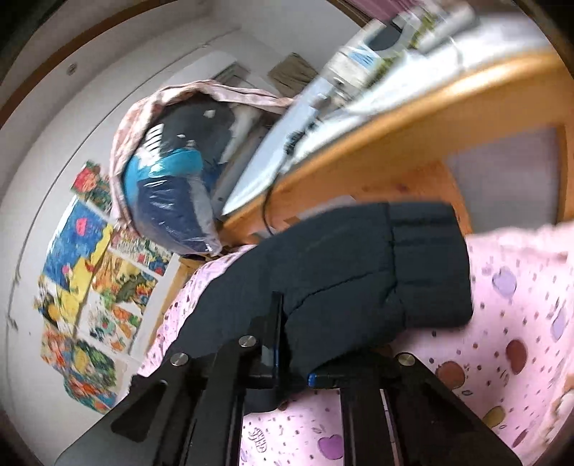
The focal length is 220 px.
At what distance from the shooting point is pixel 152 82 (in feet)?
3.54

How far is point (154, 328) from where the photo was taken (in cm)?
90.5

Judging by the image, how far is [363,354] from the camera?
0.07 m

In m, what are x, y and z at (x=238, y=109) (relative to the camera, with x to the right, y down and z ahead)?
(-0.128, -0.341, 0.478)

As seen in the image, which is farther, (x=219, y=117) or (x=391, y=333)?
(x=219, y=117)

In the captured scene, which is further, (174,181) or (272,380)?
(174,181)

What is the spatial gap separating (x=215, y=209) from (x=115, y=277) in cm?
88.1

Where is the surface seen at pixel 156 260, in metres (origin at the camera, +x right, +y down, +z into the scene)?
(-0.688, 0.085, 1.006)

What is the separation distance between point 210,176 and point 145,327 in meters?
0.91

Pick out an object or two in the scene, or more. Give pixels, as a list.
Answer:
- pink sheet (502, 322)
- black sleeve (358, 272)

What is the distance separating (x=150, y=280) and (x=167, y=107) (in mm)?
905

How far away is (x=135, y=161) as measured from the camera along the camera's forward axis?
0.35 m

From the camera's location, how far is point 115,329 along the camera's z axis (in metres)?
0.82

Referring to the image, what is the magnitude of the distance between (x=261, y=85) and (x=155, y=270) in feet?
7.79

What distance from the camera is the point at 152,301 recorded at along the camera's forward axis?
3.057 feet

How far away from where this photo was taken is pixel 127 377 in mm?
785

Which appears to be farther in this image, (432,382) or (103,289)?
(103,289)

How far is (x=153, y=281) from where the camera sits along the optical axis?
98.1 cm
